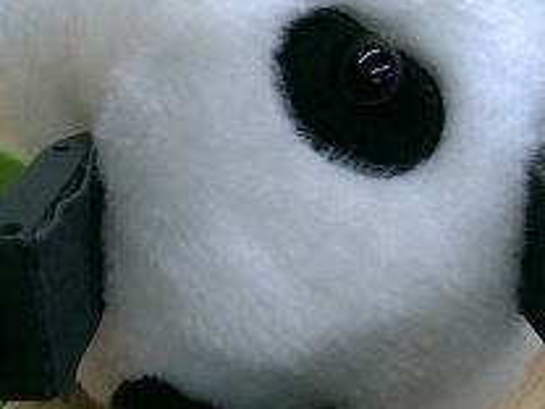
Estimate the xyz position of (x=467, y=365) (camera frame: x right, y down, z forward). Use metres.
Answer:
(0.027, 0.022, 0.082)

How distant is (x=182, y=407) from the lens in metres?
0.078

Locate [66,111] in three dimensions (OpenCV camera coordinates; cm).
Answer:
(-3.3, -1.5, 8.9)

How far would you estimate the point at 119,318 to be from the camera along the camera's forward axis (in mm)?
82

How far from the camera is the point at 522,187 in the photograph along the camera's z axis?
0.248 feet

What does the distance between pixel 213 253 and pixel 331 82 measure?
0.085ft

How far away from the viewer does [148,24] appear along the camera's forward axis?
71mm

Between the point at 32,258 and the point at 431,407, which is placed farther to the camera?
the point at 431,407

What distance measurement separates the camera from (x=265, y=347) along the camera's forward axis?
0.242ft

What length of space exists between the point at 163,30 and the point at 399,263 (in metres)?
0.042

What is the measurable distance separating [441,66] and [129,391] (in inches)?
2.39

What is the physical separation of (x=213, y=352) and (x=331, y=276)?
0.059ft

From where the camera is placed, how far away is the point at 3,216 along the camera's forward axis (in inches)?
2.57

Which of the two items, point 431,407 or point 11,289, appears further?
point 431,407

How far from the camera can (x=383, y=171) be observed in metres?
0.072

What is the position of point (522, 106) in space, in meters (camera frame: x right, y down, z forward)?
(0.032, -0.013, 0.074)

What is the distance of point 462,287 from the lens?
0.076 meters

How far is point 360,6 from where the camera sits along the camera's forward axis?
2.76 inches

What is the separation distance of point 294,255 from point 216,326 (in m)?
0.014

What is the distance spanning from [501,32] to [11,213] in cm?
6.5
